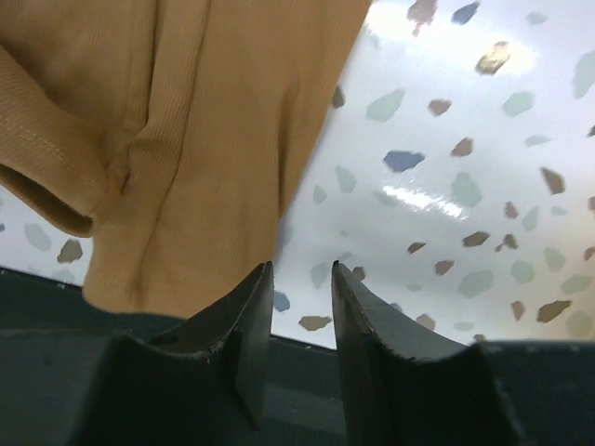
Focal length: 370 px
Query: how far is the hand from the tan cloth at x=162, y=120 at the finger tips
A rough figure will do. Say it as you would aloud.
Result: four inches
